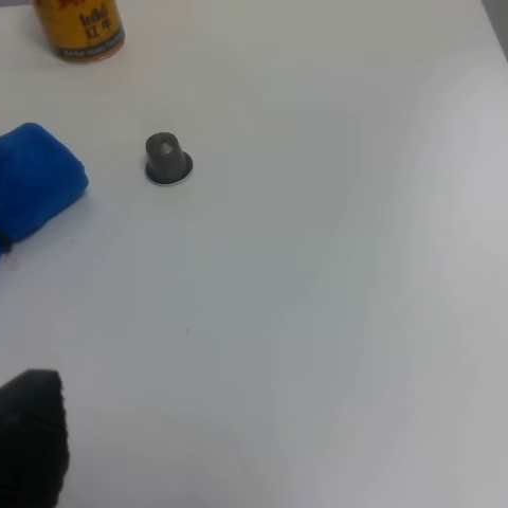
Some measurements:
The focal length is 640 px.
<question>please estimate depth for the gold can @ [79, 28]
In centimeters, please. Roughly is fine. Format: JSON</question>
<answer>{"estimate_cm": 53}</answer>
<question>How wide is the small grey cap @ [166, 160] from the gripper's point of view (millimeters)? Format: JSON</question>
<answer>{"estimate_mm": 35}</answer>
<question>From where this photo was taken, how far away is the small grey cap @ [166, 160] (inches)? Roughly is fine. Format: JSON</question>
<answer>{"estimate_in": 18}</answer>
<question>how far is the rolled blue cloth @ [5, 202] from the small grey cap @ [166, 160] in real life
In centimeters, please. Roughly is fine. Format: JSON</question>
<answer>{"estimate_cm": 11}</answer>
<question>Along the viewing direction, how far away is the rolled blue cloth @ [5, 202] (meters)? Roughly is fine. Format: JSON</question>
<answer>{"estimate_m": 0.42}</answer>
